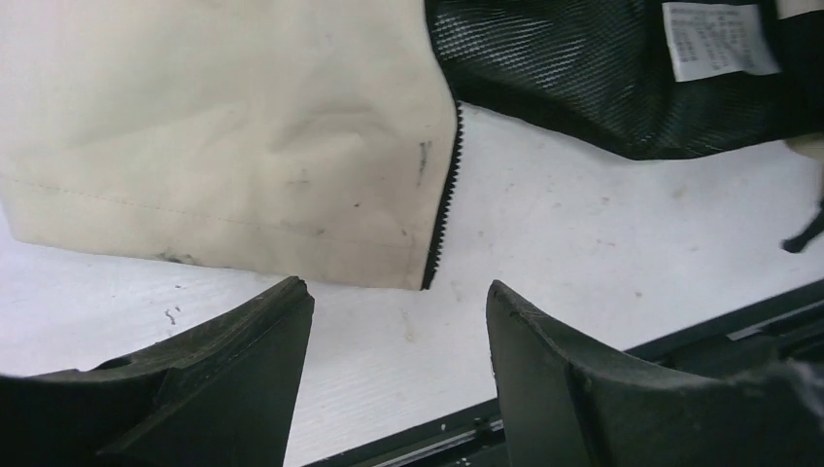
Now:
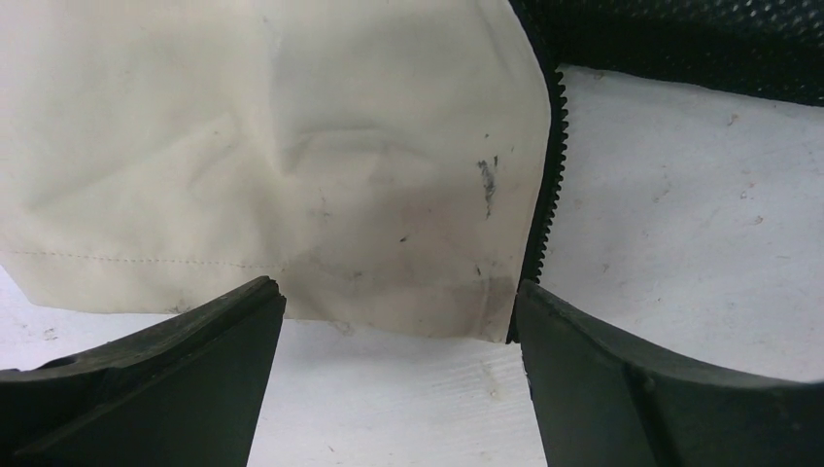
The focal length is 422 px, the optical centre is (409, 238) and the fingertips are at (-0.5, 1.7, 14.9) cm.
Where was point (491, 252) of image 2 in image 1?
[415, 217]
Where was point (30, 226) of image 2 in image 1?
[56, 162]
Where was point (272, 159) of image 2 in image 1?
[271, 136]
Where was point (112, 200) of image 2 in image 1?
[139, 151]
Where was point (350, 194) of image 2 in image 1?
[328, 165]
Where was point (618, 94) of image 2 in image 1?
[485, 122]
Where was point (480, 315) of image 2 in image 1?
[404, 268]
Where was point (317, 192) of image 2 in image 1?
[301, 163]
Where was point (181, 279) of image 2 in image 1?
[173, 228]
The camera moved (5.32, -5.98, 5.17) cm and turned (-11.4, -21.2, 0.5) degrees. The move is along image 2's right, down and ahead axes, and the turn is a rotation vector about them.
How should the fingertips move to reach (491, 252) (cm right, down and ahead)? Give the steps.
Same point in image 1: (415, 217)
Lens distortion: small
With the camera's turn undone = (415, 217) rotated by (11.4, 21.2, -0.5) degrees = (583, 124)
Parallax in y = 124 - 252 = -128 px
Pixels from centre = 124 - 238 = -114 px
Depth = (focal length × move down - pixels from centre × move ahead) / parallax = (422 × (-5.98) - (-114) × 5.17) / (-128) = (-2523.56 - (-589.38)) / (-128) = -1934.18 / (-128) = 15.1 cm
Right of the camera = (x - centre x) × depth / focal length = (491 - 409) × 15.1 / 422 = 2.9 cm
Down from the camera = (y - centre y) × depth / focal length = (252 - 238) × 15.1 / 422 = 0.5 cm
Offset = (right, down, depth) - fingertips = (2.9, 0.5, 15.1) - (-0.5, 1.7, 14.9) = (3.4, -1.2, 0.2) cm
Would closing now pinch that exact spot? maybe
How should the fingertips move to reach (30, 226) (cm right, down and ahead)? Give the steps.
Same point in image 1: (56, 162)
Lens distortion: small
With the camera's turn undone = (56, 162) rotated by (11.4, 21.2, -0.5) degrees = (255, 97)
Parallax in x = 255 - 30 = 225 px
Pixels from centre = 255 - 409 = -154 px
Depth = (focal length × move right - pixels from centre × move ahead) / parallax = (422 × 5.32 - (-154) × 5.17) / 225 = (2245.04 - (-796.18)) / 225 = 3041.22 / 225 = 13.5 cm
Right of the camera ≈ -12.3 cm
Down from the camera ≈ -0.4 cm
Offset = (right, down, depth) - fingertips = (-12.3, -0.4, 13.5) - (-0.5, 1.7, 14.9) = (-11.8, -2.1, -1.4) cm
Would closing now pinch that exact spot? no
